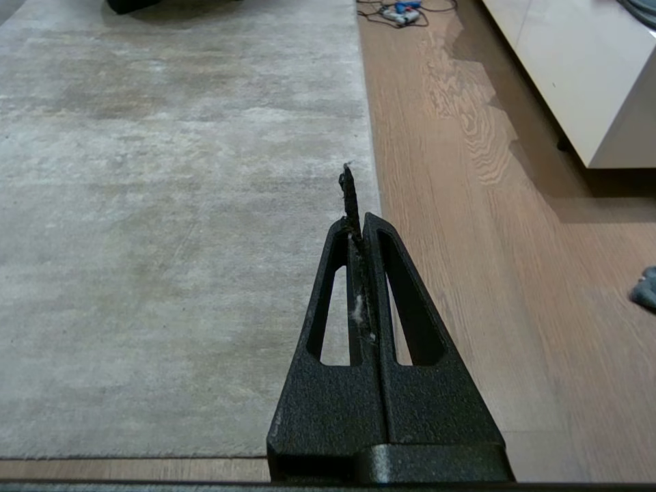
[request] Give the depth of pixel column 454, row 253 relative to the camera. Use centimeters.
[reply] 100.8 centimeters, roughly.
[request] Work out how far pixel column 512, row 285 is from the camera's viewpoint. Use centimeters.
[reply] Looks like 94.7 centimeters.
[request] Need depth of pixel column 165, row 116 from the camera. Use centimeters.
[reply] Roughly 135.6 centimeters.
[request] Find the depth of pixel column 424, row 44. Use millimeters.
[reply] Its depth is about 1696 millimeters.
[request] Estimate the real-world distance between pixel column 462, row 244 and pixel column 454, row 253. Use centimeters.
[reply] Estimated: 3.9 centimeters.
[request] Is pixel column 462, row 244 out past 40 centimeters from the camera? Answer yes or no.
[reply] Yes.
